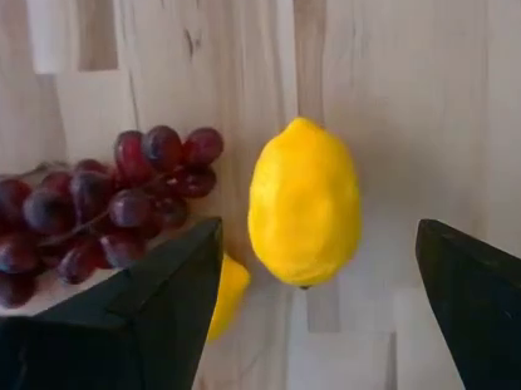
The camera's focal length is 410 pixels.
Q1. Distance of the purple grapes at column 37, row 221 from the gripper fingertips?
(A) 12.9 cm
(B) 24.3 cm
A1. A

Q2. How far are you from the lemon at column 304, row 217? Measure from the fingertips.
(A) 4.2 cm
(B) 7.8 cm
A2. A

